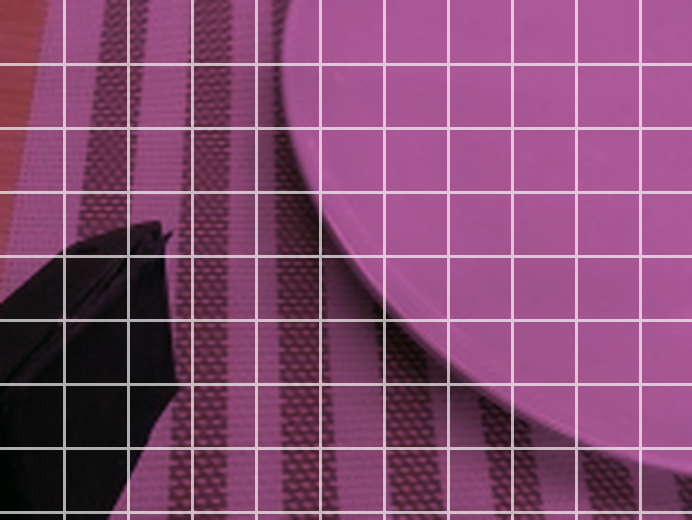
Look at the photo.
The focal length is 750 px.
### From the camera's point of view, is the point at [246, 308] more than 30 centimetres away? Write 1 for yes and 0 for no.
0

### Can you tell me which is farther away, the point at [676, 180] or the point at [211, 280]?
the point at [676, 180]

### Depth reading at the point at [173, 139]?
~18.9 centimetres

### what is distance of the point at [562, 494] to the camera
~16.5 centimetres

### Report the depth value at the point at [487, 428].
~16.9 centimetres

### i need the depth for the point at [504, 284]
~18.6 centimetres

